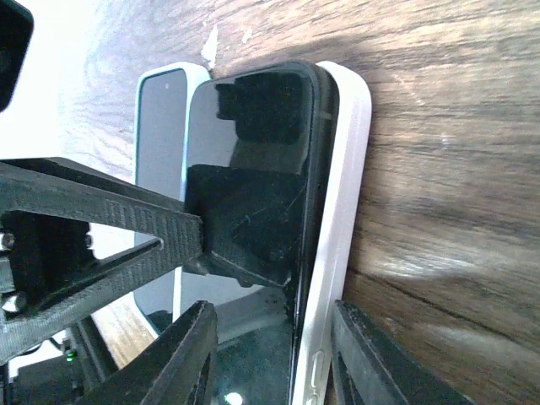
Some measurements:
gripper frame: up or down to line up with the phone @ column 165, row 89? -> Up.
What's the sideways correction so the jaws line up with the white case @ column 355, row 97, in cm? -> Right 2.0 centimeters.
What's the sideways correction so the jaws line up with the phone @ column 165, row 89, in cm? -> Left 5.7 centimeters.
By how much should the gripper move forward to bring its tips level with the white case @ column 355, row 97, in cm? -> Approximately 1.5 centimeters.
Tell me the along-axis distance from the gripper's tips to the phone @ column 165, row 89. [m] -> Approximately 0.108 meters.
